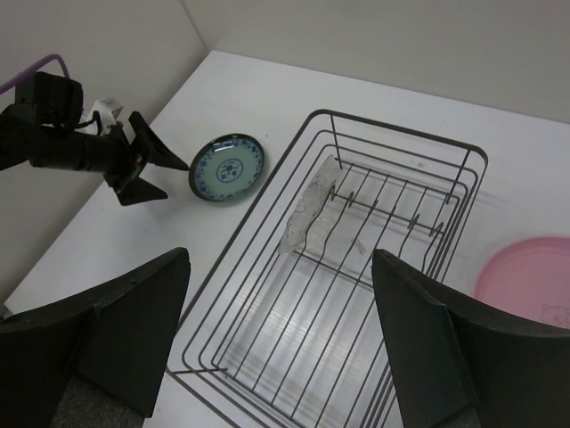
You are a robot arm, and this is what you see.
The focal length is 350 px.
fingertip plane to the pink plate at (530, 276) (inches): 5
the pink plate at (530, 276) lateral position vs fingertips (inches; count right as positive): 12
